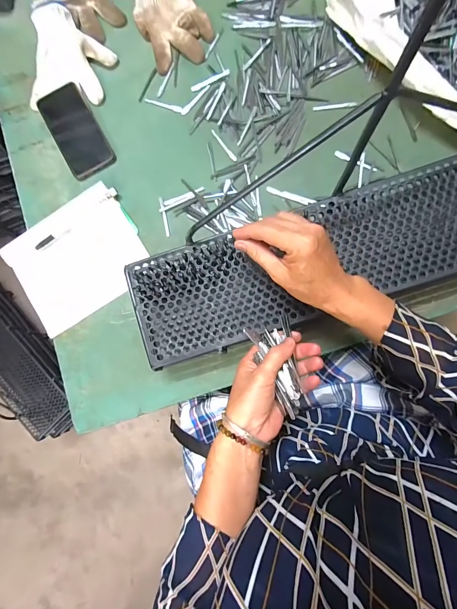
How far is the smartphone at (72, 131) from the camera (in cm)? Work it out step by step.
Opposite edges: (54, 90), (98, 171)
True span across the view ≈ 15.3 cm
Span in the image = √((98 − 54)² + (171 − 90)²) = 92 px
Focal length ≈ 300 px
Depth = focal length × true span / span in the image = 300 × 15.3 / 92 = 49.9 cm
